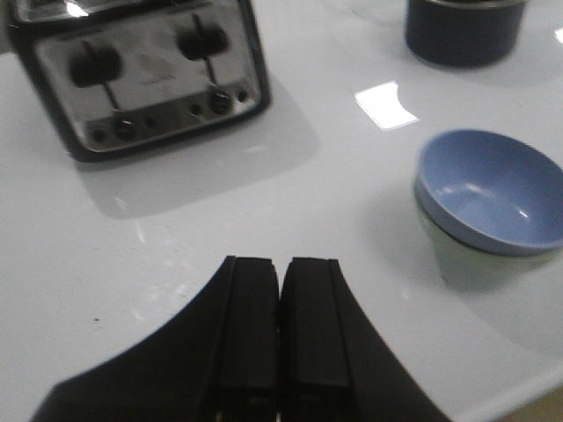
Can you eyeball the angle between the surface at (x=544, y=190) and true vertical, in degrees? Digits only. 27
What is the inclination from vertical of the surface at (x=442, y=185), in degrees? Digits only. 37
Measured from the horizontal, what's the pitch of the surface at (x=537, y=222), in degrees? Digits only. 55
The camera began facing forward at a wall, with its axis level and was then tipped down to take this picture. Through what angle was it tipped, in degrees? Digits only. 48
